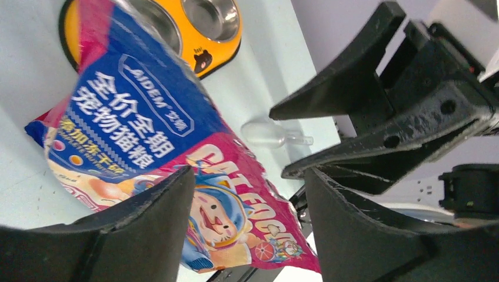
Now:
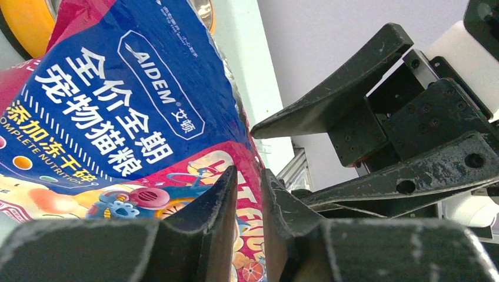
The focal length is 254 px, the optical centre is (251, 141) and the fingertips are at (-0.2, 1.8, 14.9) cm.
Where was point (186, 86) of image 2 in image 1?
[171, 92]
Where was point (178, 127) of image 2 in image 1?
[174, 126]
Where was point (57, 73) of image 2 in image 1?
[85, 93]
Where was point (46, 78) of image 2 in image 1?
[78, 97]
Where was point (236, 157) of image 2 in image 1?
[224, 149]
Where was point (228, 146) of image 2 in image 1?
[215, 140]
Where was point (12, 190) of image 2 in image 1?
[77, 179]
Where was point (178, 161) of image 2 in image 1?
[178, 154]
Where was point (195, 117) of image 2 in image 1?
[185, 116]
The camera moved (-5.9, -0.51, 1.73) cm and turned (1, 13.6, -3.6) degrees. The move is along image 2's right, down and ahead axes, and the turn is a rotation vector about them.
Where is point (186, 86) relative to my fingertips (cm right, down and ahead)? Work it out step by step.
In image 1: (171, 92)
Lens distortion: small
Without the rotation = (171, 92) rotated by (-1, -13.6, 3.6) degrees = (102, 84)
Shift in x = 102 - 186 = -84 px
Pixels from centre = 102 - 251 = -149 px
Depth = (focal length * move right - pixels from centre * move ahead) / shift = (254 * (-5.9) - (-149) * 1.73) / (-84) = (-1498.6 - (-257.77)) / (-84) = -1240.83 / (-84) = 14.8 cm
Right of the camera = (x - centre x) * depth / focal length = (186 - 251) * 14.8 / 254 = -3.8 cm
Down from the camera = (y - centre y) * depth / focal length = (86 - 141) * 14.8 / 254 = -3.2 cm
Offset = (right, down, depth) - fingertips = (-3.8, -3.2, 14.8) - (-0.2, 1.8, 14.9) = (-3.6, -5.0, -0.1) cm
Would the fingertips close on that exact spot? no
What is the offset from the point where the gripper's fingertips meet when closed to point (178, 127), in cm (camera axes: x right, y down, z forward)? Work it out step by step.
In image 1: (174, 126)
Lens distortion: small
Without the rotation = (174, 126) rotated by (-1, -13.6, 3.6) degrees = (103, 122)
Shift in x = 103 - 178 = -75 px
Pixels from centre = 103 - 251 = -148 px
Depth = (focal length * move right - pixels from centre * move ahead) / shift = (254 * (-5.9) - (-148) * 1.73) / (-75) = (-1498.6 - (-256.04)) / (-75) = -1242.56 / (-75) = 16.6 cm
Right of the camera = (x - centre x) * depth / focal length = (178 - 251) * 16.6 / 254 = -4.8 cm
Down from the camera = (y - centre y) * depth / focal length = (127 - 141) * 16.6 / 254 = -0.9 cm
Offset = (right, down, depth) - fingertips = (-4.8, -0.9, 16.6) - (-0.2, 1.8, 14.9) = (-4.6, -2.7, 1.7) cm
Would the fingertips close on that exact spot? no
